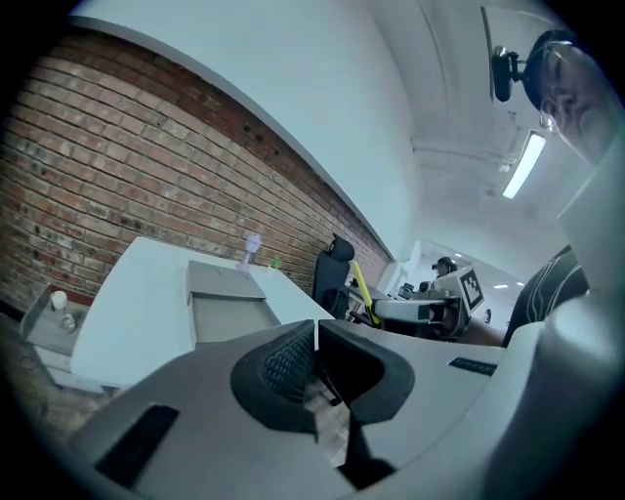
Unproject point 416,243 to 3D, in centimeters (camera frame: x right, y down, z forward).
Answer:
(223.7, -11.0, 281.0)

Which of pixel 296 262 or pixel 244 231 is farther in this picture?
pixel 296 262

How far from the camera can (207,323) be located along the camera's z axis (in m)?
0.282

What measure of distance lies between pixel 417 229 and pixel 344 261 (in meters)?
2.675

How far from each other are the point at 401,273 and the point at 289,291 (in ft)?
11.981

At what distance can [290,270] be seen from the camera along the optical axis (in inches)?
41.93

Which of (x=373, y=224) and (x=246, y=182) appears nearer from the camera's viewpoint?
(x=246, y=182)

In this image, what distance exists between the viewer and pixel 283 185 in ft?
2.566

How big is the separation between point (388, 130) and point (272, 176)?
1.190 m

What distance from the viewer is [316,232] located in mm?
1116

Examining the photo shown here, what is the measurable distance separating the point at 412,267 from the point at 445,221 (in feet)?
5.143

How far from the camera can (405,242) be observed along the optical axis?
2.897m

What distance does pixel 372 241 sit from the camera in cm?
193.1

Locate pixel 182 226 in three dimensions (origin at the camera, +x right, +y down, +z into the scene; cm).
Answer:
(-56.5, -9.8, 51.1)

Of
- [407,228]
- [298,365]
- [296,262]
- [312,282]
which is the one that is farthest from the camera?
[407,228]

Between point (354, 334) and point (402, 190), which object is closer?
point (354, 334)

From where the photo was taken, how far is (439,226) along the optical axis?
2.513 metres

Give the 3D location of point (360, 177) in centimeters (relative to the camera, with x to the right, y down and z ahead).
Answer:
(35.9, -53.9, 101.7)

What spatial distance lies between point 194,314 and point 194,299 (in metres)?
0.057

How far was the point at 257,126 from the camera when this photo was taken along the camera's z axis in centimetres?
55.4

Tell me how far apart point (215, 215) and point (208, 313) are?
470 mm

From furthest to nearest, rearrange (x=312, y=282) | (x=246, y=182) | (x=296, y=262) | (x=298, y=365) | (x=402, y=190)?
(x=402, y=190)
(x=312, y=282)
(x=296, y=262)
(x=246, y=182)
(x=298, y=365)

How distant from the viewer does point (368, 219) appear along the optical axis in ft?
4.340
